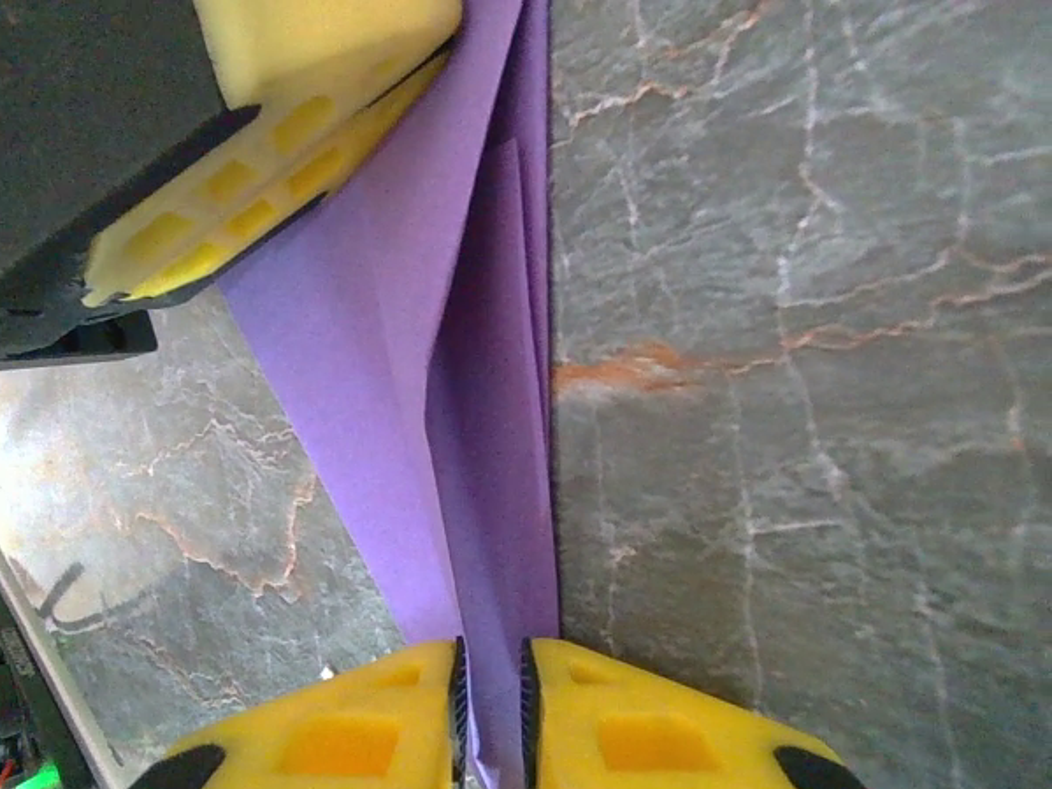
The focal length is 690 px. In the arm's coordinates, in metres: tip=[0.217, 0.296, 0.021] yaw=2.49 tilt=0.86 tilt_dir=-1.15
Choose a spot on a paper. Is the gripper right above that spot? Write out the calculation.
Paper: pixel (413, 403)
Spot straight below the gripper: (523, 663)
Gap right in the image ≈ -0.024 m
Gap up in the image ≈ 0.035 m
Image right, in the arm's axes = (cos(yaw), sin(yaw)) = (cos(2.49), sin(2.49)) = (-0.795, 0.606)
Image up, in the arm's axes = (-sin(yaw), cos(yaw)) = (-0.606, -0.795)
Move = gap right · image right + gap up · image up = -0.024 · (-0.795, 0.606) + 0.035 · (-0.606, -0.795) = (-0.002, -0.042) m
New position = tip + move = (0.217, 0.296) + (-0.002, -0.042) = (0.215, 0.254) m
Distance to move = √((-0.002)² + (-0.042)²) = 0.042 m
Lined up (within 0.02 m)? 0.042 ≥ 0.02, so no
